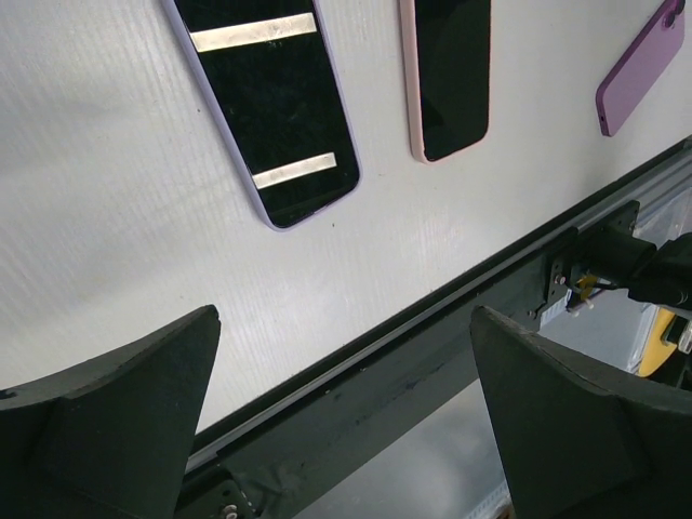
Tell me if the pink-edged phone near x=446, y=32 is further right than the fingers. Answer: Yes.
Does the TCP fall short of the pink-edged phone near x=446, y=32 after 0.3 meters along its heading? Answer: No.
